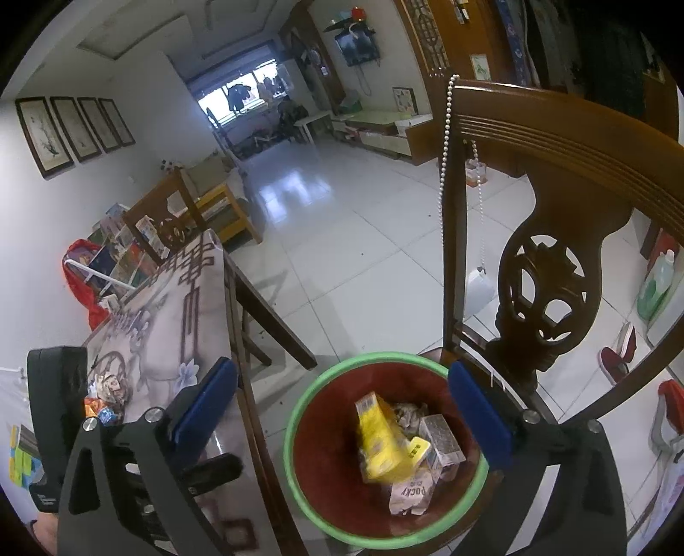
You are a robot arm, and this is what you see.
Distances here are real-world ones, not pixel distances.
Report the point-to-point distance between the point at (319, 304) and the point at (307, 91). -> ~14.6 feet
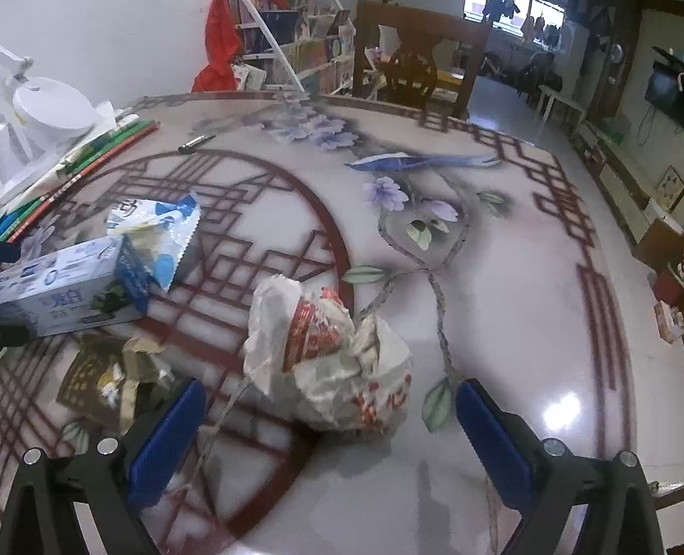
Report the point-to-point distance between the point at (299, 48) and the point at (356, 249). -> ~3.4 feet
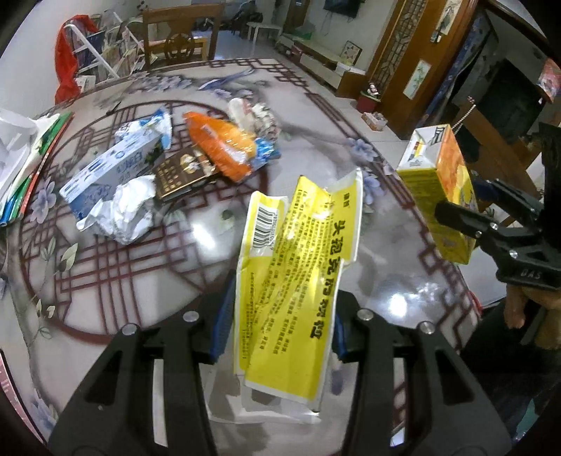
Report the point-to-point distance between the point at (281, 295) and the point at (422, 107). -> ~8.4 feet
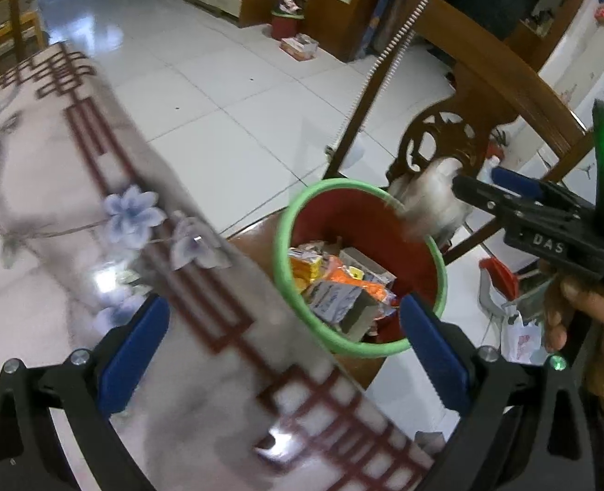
Report the point-to-point distance between the point at (48, 301) and the point at (481, 330). -> ~5.0 feet
